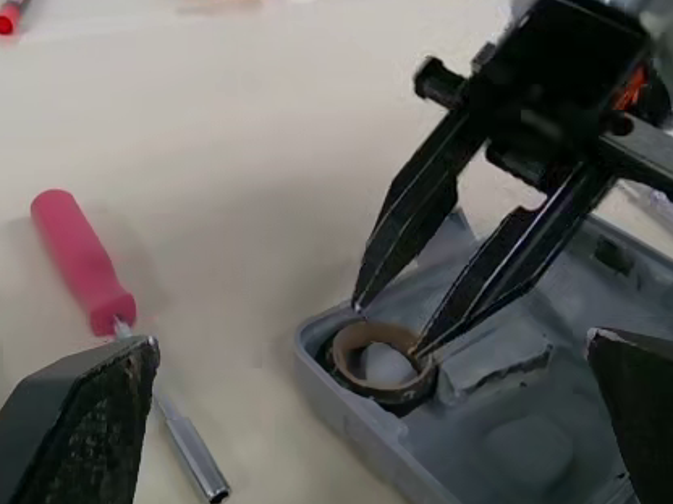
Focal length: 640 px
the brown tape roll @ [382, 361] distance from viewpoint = 9.4 in
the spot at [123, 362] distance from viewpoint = 3.4 in
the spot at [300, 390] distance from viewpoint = 9.5 in
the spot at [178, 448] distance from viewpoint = 8.1 in
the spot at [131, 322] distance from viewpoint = 9.7 in
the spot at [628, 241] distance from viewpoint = 12.7 in
